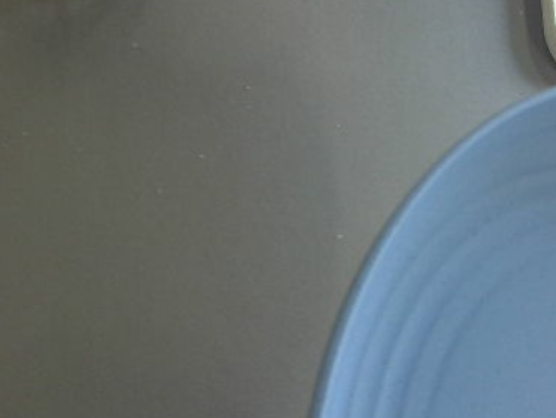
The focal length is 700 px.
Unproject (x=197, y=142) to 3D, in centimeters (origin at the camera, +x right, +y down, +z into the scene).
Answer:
(-3.7, -3.1, 31.6)

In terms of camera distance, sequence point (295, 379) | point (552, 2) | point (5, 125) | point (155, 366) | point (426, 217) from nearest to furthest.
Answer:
point (426, 217)
point (5, 125)
point (155, 366)
point (295, 379)
point (552, 2)

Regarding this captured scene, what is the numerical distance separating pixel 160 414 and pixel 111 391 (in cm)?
2.3

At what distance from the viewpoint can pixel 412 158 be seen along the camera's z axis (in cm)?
37.9

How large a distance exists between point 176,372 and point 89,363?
3.8cm

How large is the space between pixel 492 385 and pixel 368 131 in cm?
18.3

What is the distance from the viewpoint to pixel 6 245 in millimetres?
272

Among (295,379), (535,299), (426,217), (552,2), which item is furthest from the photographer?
(552,2)

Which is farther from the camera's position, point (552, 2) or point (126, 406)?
point (552, 2)

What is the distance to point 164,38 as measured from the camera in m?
0.313

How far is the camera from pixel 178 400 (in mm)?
302

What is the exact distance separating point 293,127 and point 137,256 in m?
0.101

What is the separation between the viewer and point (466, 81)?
40.5 cm

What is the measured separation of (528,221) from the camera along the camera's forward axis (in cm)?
21.0

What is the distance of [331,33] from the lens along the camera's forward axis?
0.360m

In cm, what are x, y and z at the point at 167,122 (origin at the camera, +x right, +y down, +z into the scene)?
(-5.0, -3.9, 31.0)

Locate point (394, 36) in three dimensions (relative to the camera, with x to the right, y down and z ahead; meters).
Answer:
(0.064, -0.095, 0.381)

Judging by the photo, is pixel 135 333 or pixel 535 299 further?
pixel 135 333

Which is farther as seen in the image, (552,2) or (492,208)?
(552,2)

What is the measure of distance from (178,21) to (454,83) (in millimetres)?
170

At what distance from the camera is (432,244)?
194 mm

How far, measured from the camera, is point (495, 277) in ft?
0.683

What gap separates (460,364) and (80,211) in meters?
0.163
